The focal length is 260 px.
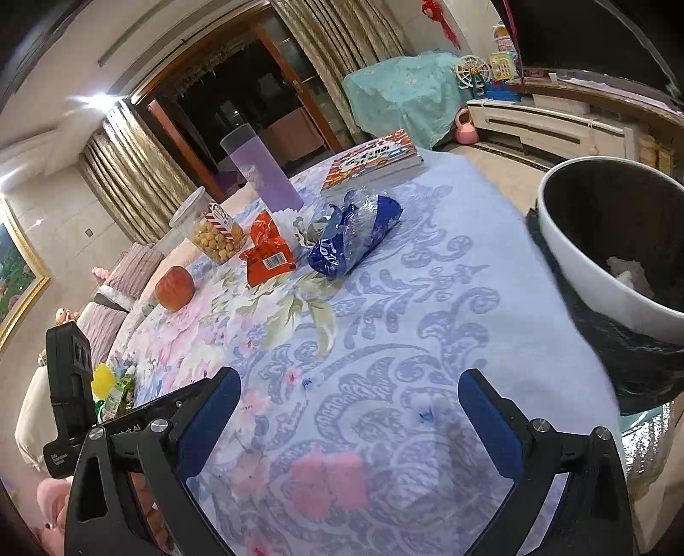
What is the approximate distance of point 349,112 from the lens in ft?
6.78

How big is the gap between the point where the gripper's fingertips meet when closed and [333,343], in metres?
0.07

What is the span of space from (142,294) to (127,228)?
113.9 cm

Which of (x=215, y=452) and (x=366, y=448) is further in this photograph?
(x=215, y=452)

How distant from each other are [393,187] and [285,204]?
8.08 inches

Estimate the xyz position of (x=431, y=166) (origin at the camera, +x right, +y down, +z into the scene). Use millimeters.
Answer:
(120, -181, 330)

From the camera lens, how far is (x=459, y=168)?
294 mm

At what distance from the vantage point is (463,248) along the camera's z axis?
0.19 meters

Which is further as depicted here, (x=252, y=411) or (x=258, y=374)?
(x=258, y=374)

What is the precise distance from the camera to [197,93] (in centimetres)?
226.6

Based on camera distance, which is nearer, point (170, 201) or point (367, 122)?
point (367, 122)

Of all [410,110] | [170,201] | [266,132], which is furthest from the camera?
[266,132]

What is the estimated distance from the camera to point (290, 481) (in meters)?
0.13

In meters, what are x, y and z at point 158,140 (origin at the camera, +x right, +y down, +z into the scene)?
(-1.928, -1.558, 1.815)

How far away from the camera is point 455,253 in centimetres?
18.9

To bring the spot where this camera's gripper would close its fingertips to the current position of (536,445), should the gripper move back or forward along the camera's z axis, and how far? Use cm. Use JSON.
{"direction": "back", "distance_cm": 7.6}

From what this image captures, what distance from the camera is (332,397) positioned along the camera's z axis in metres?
0.17

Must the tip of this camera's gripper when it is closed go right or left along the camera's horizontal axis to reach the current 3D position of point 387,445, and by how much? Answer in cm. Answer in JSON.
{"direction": "right", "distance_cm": 2.1}

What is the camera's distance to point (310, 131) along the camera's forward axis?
3133 millimetres

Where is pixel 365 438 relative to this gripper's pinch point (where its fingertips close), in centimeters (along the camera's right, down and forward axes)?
(0.9, 4.6, 0.5)

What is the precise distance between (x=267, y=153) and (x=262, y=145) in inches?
0.73

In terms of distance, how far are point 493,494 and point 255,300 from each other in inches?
11.53

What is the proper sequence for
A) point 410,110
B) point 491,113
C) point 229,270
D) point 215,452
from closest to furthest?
point 215,452 → point 229,270 → point 491,113 → point 410,110

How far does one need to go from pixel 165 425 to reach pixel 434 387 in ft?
0.43

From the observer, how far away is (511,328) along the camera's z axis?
0.13 metres

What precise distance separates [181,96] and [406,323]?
3.89 metres

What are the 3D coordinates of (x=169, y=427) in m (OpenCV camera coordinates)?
(-0.057, 0.042, 0.062)
